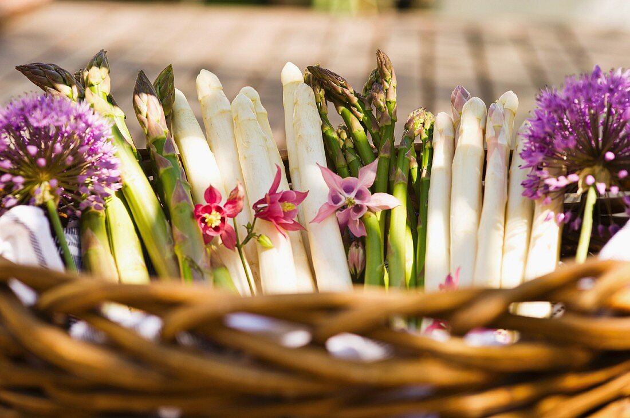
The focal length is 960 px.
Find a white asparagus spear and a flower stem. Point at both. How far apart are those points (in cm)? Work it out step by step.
White asparagus spear: at (225, 149), depth ≈ 66.4 cm
Flower stem: at (243, 259), depth ≈ 61.3 cm
Gap in the image plane ≈ 7.6 cm
Depth gap = 66.4 − 61.3 = 5.1 cm
Straight-line distance = √(gap in the image plane² + depth gap²) = √(7.6² + 5.1²) = 9.2 cm
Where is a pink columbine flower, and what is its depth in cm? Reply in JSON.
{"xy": [353, 198], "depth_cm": 63.4}
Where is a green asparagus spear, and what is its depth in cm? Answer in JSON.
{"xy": [132, 173], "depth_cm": 62.3}
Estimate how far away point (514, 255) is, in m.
0.602
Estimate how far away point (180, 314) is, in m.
0.427
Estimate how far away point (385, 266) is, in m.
0.632
